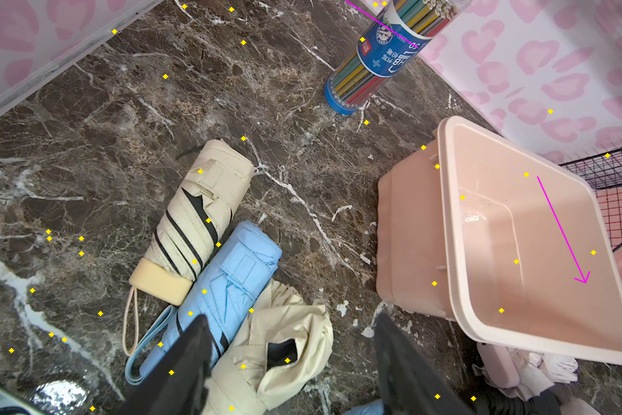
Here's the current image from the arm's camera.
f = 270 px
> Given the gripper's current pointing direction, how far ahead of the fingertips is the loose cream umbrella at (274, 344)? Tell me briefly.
It's 8.7 cm.
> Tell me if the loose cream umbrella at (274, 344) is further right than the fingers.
no
